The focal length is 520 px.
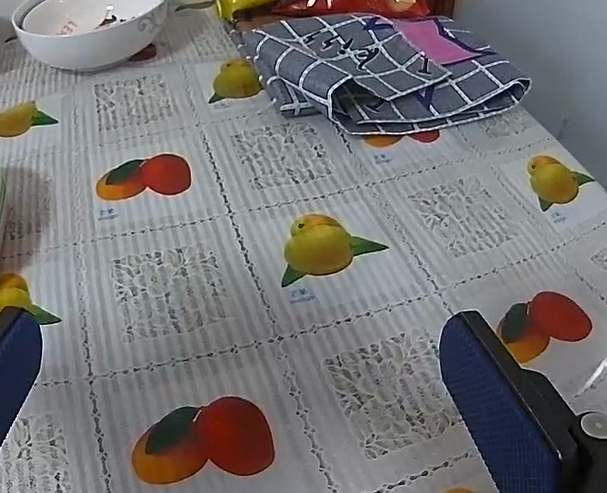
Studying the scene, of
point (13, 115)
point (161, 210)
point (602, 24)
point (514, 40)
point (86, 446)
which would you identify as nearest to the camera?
point (86, 446)

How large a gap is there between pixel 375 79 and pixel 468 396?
44.3cm

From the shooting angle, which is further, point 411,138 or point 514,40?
point 514,40

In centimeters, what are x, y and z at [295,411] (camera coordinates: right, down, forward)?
(-0.3, 10.2, 31.1)

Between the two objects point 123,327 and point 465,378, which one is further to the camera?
point 123,327

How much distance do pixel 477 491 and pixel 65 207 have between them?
14.86 inches

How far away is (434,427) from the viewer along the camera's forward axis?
1.005 ft

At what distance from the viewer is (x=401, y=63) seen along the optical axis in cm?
53.1

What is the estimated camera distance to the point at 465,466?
0.289 metres

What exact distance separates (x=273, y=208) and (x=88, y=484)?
0.837 ft

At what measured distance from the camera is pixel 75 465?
272 mm

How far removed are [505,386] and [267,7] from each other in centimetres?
64.3

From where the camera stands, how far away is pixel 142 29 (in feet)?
1.684

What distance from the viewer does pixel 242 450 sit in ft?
0.957

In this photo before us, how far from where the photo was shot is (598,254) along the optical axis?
0.400 metres

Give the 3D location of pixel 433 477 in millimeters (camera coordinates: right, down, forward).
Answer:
(80, 140, 285)

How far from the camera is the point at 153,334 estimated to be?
0.336 metres

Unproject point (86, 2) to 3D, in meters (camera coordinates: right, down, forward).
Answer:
(-0.285, -0.319, 0.592)

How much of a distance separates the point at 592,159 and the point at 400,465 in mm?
508

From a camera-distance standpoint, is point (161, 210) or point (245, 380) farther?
point (161, 210)

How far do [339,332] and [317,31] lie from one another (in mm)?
349

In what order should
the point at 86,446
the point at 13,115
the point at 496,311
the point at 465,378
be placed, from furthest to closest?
1. the point at 13,115
2. the point at 496,311
3. the point at 86,446
4. the point at 465,378

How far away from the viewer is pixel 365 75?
1.655 ft
